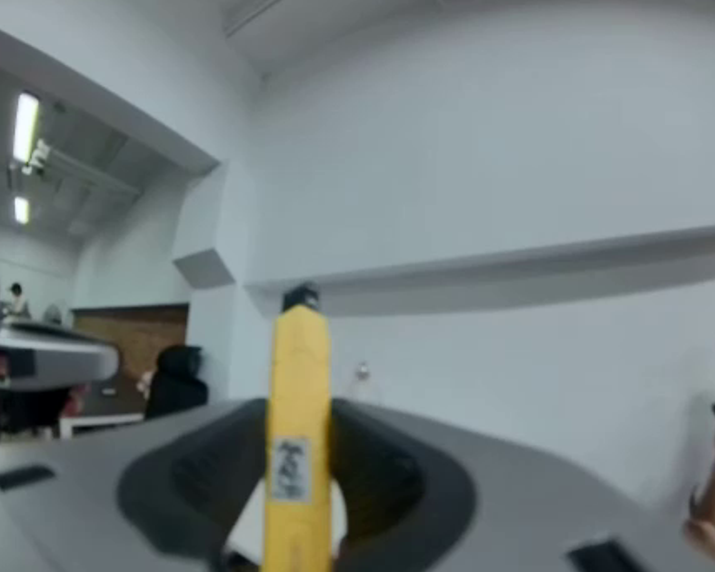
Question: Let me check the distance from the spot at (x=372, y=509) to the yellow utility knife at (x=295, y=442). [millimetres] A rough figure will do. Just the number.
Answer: 44

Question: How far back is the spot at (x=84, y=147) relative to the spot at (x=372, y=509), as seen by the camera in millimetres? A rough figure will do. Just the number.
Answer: 1576

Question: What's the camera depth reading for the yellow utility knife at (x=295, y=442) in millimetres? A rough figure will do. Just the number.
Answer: 100

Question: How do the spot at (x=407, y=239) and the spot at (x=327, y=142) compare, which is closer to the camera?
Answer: spot at (x=407, y=239)

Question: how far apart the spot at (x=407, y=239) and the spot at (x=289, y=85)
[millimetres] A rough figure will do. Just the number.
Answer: 1388

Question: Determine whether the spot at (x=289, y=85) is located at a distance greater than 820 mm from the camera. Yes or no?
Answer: Yes.

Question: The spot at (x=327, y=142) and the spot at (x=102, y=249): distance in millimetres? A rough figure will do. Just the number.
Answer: 3900

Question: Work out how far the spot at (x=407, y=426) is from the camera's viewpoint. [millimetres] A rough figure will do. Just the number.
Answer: 87

